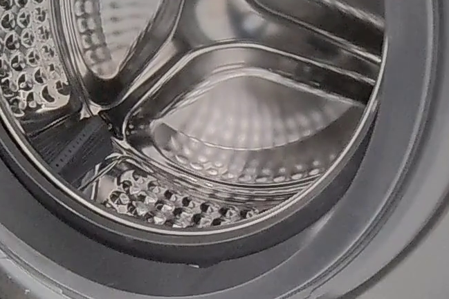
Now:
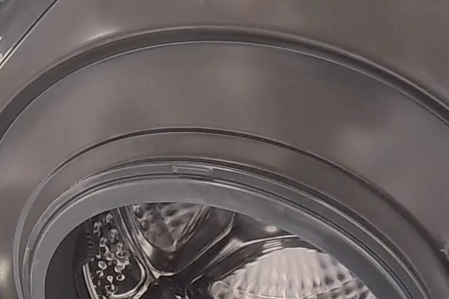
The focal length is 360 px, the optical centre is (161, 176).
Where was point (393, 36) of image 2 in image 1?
out of view
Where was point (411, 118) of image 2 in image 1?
out of view
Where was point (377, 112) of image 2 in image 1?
out of view
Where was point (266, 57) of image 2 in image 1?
out of view
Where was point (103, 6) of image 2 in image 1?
out of view
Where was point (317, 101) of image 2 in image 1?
out of view
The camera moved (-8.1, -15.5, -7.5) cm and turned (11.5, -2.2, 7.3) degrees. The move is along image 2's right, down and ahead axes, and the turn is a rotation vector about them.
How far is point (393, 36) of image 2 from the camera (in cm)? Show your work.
Match in image 1: out of view, so can't triangulate
Estimated depth ≈ 12.1 cm
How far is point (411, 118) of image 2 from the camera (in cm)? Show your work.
Match in image 1: out of view, so can't triangulate
Estimated depth ≈ 13.3 cm
